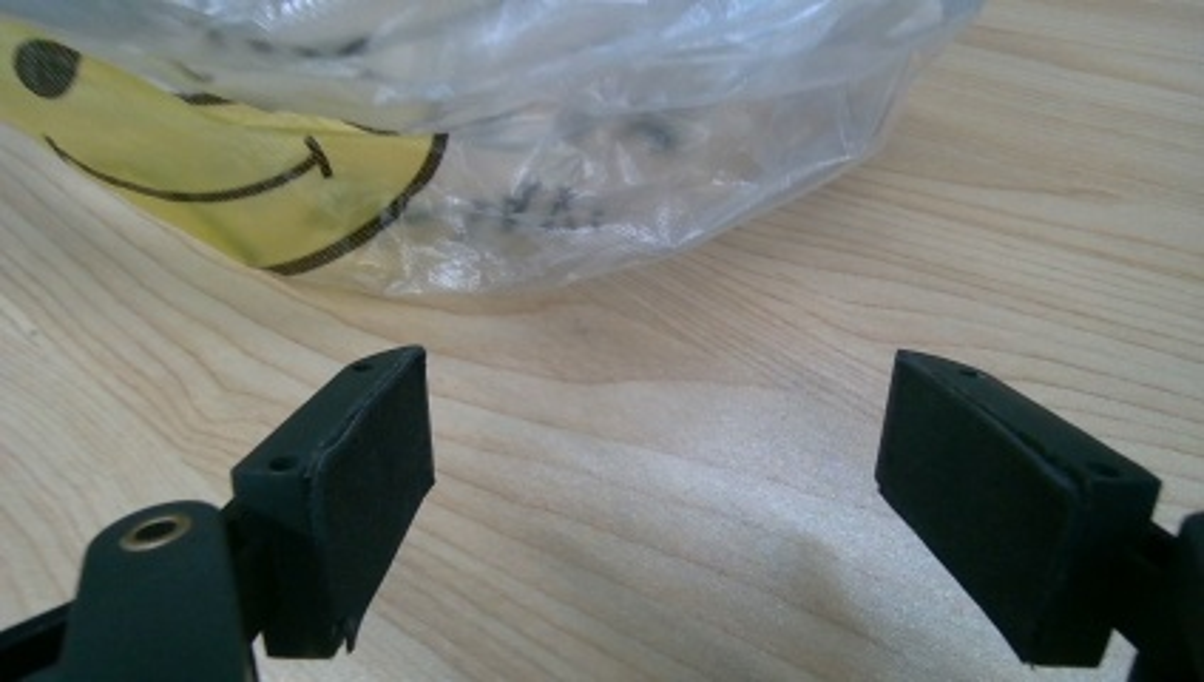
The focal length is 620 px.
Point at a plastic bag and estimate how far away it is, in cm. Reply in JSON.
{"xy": [549, 134], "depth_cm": 15.1}
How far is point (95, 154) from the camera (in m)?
0.154
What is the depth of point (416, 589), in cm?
12.6
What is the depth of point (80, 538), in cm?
14.0
